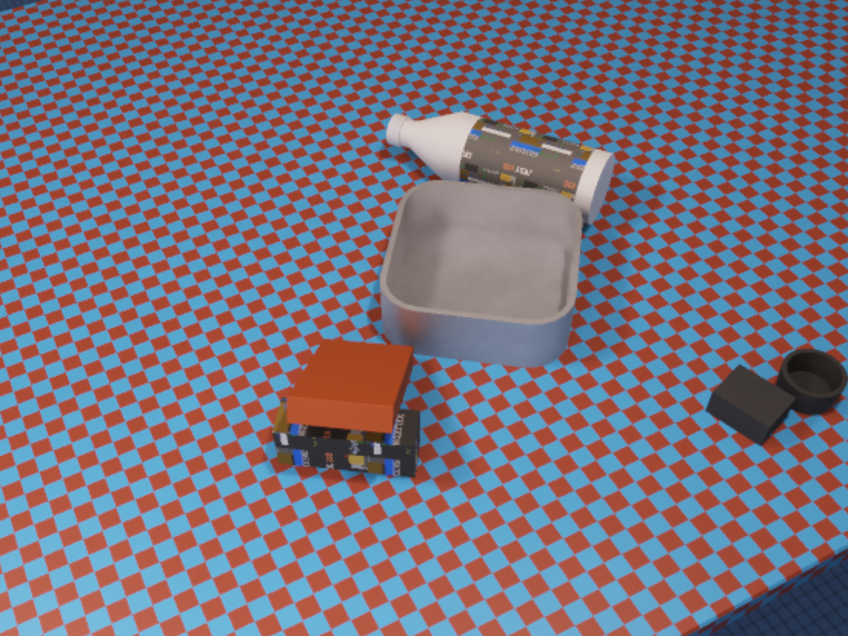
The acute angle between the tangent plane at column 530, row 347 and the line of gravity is 0°.
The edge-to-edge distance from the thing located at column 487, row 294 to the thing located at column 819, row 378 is 16.3 centimetres.
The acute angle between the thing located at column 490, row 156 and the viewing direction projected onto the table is 64°.
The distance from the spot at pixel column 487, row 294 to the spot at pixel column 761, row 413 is 24.3 centimetres.
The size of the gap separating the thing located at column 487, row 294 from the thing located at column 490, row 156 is 1.0 centimetres.
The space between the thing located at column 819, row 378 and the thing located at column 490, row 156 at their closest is 20.9 centimetres.
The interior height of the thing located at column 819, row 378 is 2.1 centimetres.
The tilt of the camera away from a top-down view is 42°.
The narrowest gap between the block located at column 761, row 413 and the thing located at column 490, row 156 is 19.4 centimetres.
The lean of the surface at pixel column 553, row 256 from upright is 90°.
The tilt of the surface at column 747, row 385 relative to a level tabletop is 0°.
